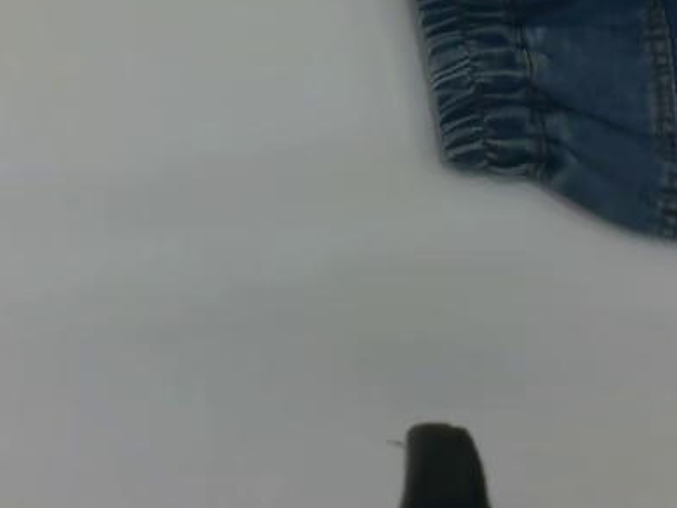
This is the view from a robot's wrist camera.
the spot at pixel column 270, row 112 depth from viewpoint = 52.0 cm.
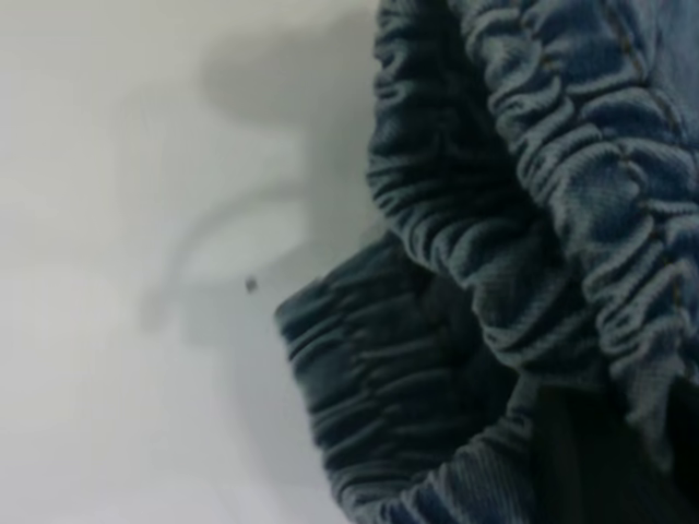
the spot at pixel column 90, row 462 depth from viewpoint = 32.7 cm.
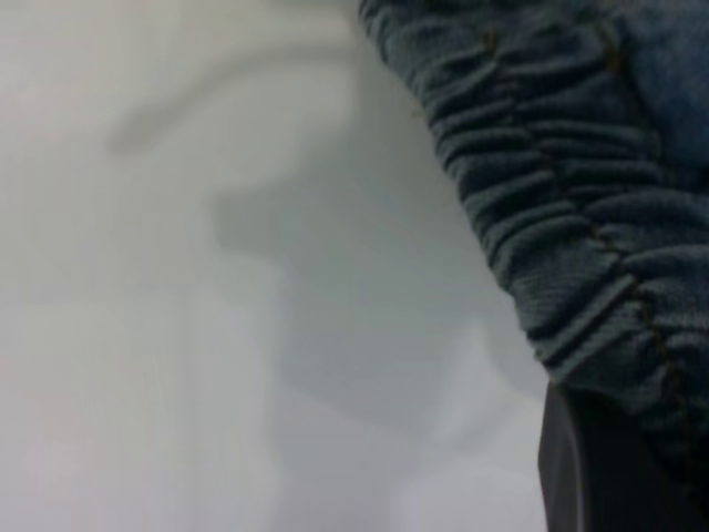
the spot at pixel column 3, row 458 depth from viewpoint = 32.5 cm.
